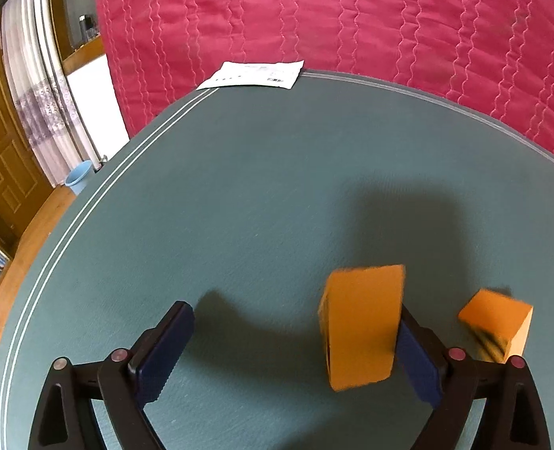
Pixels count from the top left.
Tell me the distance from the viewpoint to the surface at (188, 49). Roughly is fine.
Roughly 39 cm.

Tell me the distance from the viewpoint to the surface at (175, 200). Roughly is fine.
Roughly 17 cm.

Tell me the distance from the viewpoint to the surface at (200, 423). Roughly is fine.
Roughly 8 cm.

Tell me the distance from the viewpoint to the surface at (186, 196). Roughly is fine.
Roughly 18 cm.

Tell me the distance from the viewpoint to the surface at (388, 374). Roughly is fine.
Roughly 9 cm.

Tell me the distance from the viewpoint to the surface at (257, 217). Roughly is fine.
Roughly 16 cm.

